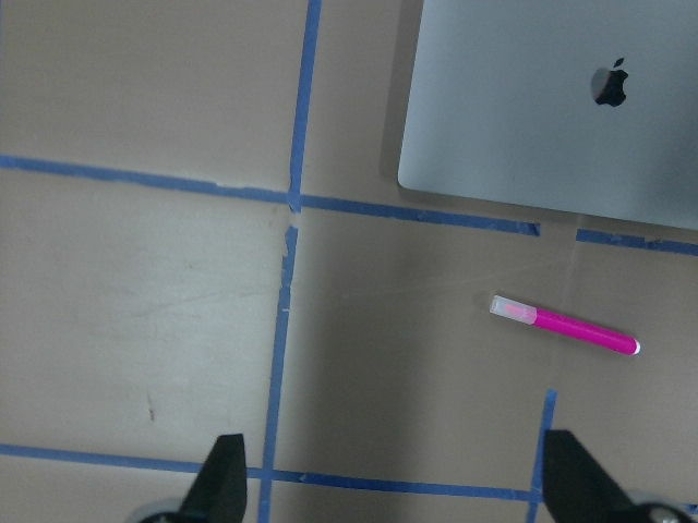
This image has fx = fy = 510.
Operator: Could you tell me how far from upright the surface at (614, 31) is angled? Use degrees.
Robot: 89
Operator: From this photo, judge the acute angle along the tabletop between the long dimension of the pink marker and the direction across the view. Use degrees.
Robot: 17
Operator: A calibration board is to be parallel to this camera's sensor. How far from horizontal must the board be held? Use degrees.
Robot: 9
